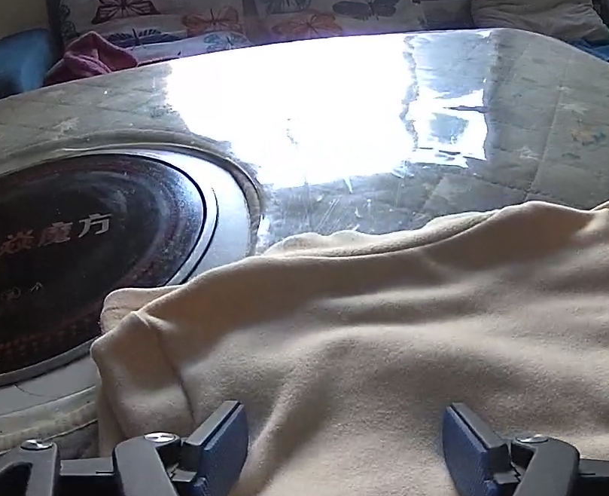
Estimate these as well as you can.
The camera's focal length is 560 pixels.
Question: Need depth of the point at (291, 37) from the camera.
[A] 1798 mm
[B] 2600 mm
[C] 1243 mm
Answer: A

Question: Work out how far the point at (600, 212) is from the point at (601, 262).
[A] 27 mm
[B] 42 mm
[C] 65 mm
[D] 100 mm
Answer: B

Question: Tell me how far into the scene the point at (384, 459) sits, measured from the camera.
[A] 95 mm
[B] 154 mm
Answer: B

